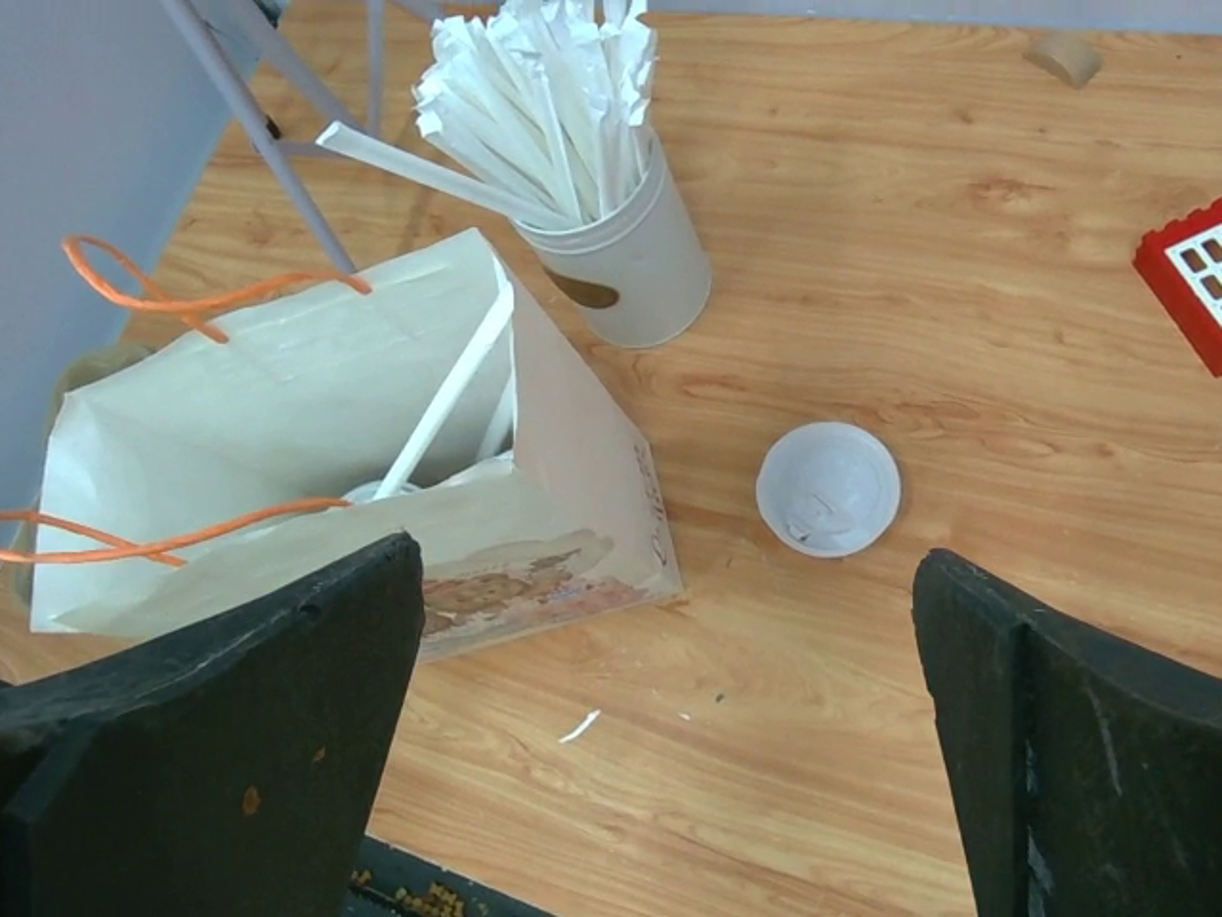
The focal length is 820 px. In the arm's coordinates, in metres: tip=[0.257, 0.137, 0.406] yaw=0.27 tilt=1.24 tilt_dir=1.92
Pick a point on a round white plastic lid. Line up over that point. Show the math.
Round white plastic lid: pixel (827, 478)
Going straight down, the gripper lands at: (833, 697)
Error right in the picture: about 0.004 m
Error up in the picture: about 0.140 m
Picture right, in the arm's axes = (cos(yaw), sin(yaw)) = (cos(0.27), sin(0.27)) = (0.964, 0.267)
Picture up, in the arm's axes = (-sin(yaw), cos(yaw)) = (-0.267, 0.964)
Move = error right * picture right + error up * picture up = 0.004 * (0.964, 0.267) + 0.140 * (-0.267, 0.964) = (-0.034, 0.136) m
Target = tip + move = (0.257, 0.137) + (-0.034, 0.136) = (0.223, 0.273) m
Length of the move = sqrt((-0.034)^2 + 0.136^2) = 0.140 m
Lined up before moving (within 0.02 m)? 0.140 >= 0.02, so no
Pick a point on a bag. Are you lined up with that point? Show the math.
Bag: pixel (400, 383)
Going straight down, the gripper lands at: (833, 697)
Error right in the picture: about -0.204 m
Error up in the picture: about 0.150 m
Picture right, in the arm's axes = (cos(yaw), sin(yaw)) = (cos(0.27), sin(0.27)) = (0.964, 0.267)
Picture up, in the arm's axes = (-sin(yaw), cos(yaw)) = (-0.267, 0.964)
Move = error right * picture right + error up * picture up = -0.204 * (0.964, 0.267) + 0.150 * (-0.267, 0.964) = (-0.237, 0.090) m
Target = tip + move = (0.257, 0.137) + (-0.237, 0.090) = (0.020, 0.227) m
Length of the move = sqrt((-0.237)^2 + 0.090^2) = 0.254 m
Lined up (within 0.02 m)? 0.254 >= 0.02, so no
